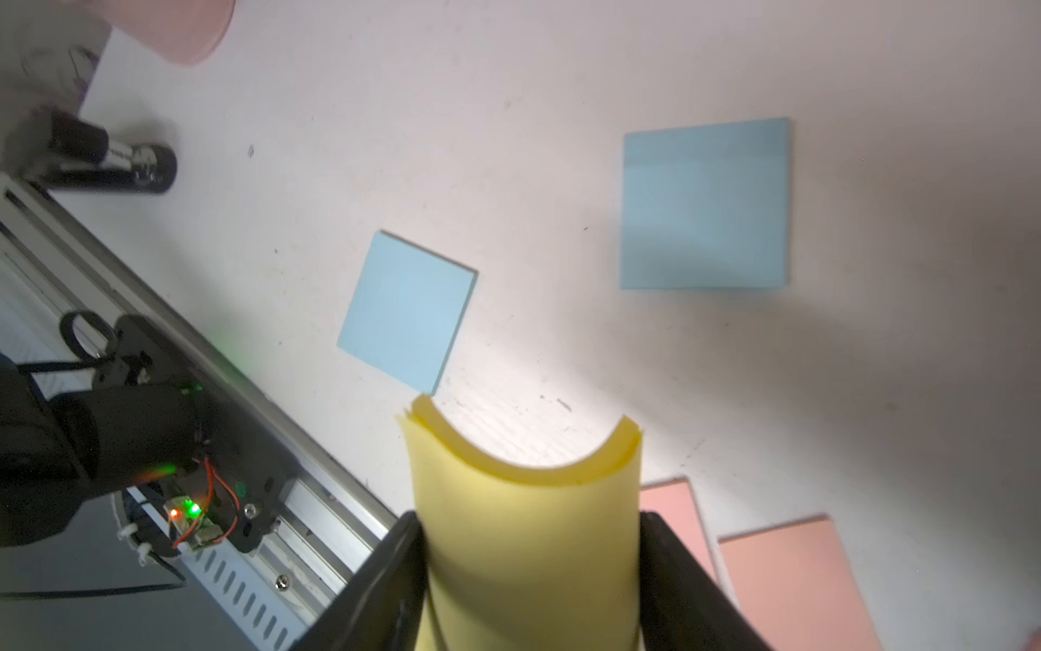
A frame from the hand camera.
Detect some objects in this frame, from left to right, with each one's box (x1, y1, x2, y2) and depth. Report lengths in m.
1. blue sticky note pad: [338, 232, 477, 394]; 0.233 m
2. blue sticky note pad: [620, 119, 790, 289]; 0.190 m
3. pink sticky note pad: [640, 480, 716, 581]; 0.189 m
4. pink sticky note pad: [721, 518, 881, 651]; 0.176 m

